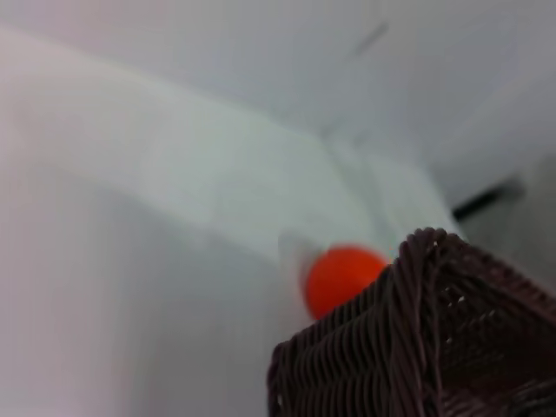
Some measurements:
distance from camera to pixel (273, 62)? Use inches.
19.6 in
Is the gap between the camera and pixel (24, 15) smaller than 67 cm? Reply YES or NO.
YES
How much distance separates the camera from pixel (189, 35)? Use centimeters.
43.9 cm
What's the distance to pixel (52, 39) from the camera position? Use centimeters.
40.1 cm
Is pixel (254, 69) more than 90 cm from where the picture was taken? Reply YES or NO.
NO
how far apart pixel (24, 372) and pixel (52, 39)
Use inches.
10.0 in
